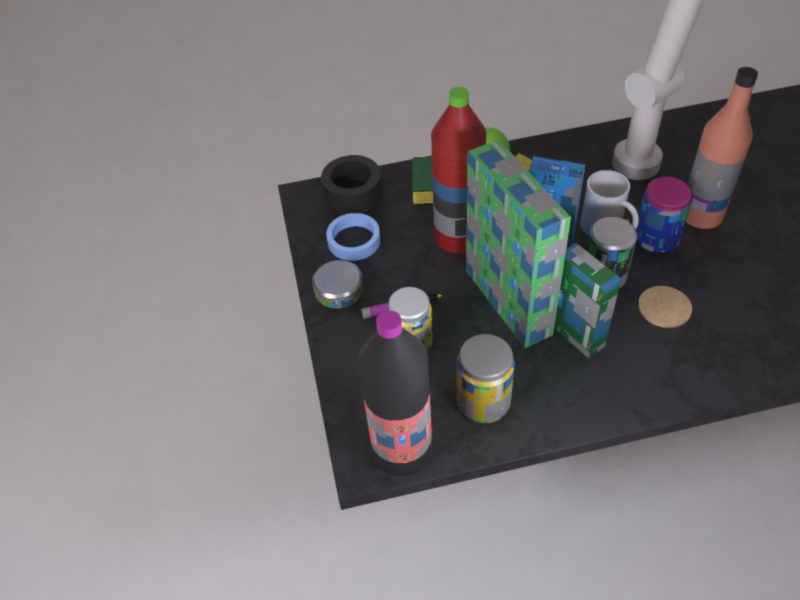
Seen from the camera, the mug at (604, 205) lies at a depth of 138 centimeters.
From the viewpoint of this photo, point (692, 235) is 144 centimeters away.
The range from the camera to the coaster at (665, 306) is 134 centimeters.
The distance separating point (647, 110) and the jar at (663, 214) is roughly 21 centimeters.
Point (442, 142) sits 127 centimeters from the camera.
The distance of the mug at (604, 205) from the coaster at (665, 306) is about 20 centimeters.
